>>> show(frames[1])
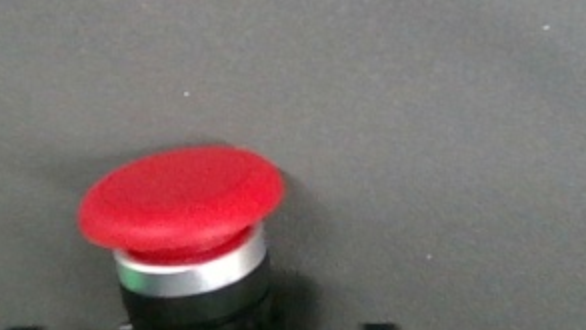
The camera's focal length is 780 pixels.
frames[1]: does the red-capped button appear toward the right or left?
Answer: left
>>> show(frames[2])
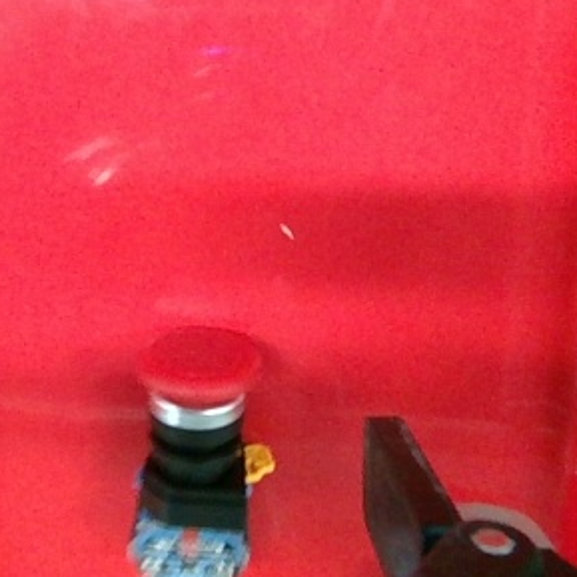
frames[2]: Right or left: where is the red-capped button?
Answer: left
